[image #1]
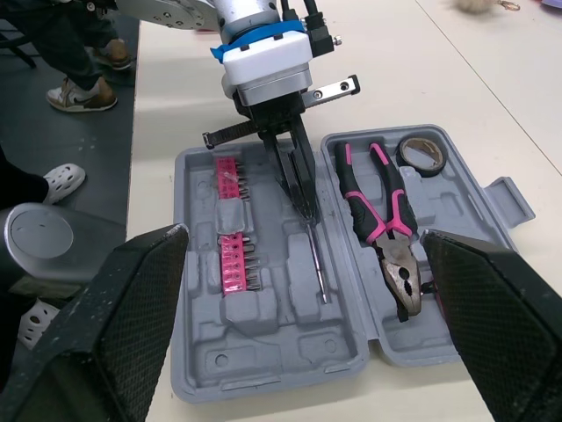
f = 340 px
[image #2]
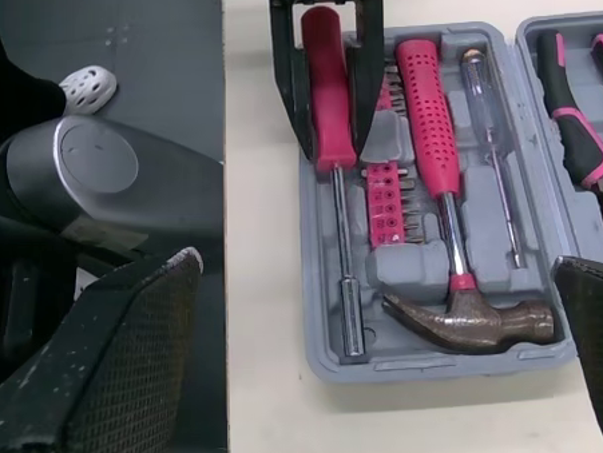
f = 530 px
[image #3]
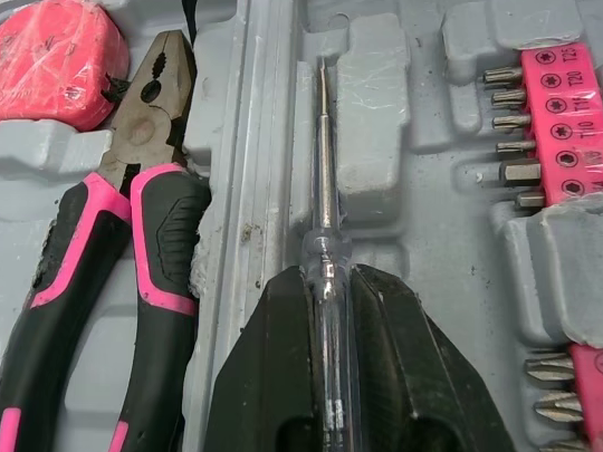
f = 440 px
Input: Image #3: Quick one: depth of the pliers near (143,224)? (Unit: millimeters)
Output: Close to 115 millimetres.
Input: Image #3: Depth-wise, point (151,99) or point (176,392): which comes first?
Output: It's point (176,392).
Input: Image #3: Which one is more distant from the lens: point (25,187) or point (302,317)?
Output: Point (25,187).
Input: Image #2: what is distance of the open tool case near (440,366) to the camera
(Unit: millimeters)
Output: It's 215 millimetres away.
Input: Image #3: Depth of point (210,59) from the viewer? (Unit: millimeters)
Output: Close to 145 millimetres.
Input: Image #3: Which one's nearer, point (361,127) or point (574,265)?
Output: Point (574,265) is closer to the camera.
